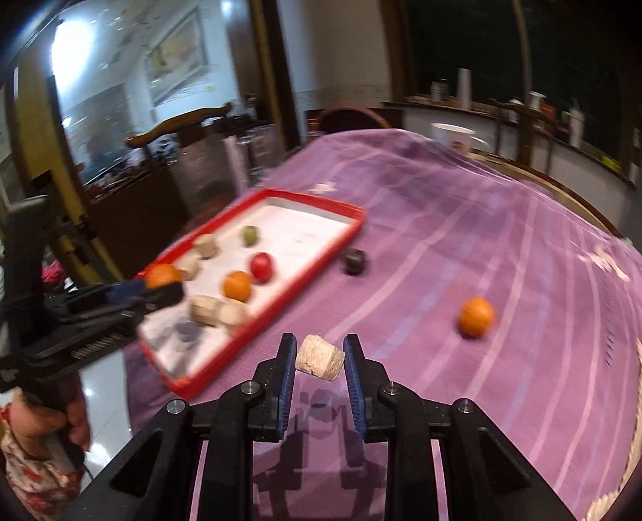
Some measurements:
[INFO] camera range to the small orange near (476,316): 17.4 centimetres
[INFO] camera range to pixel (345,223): 33.6 centimetres
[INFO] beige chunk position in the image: (319,357)
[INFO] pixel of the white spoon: White spoon not found
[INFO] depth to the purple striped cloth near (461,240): 28.3 centimetres
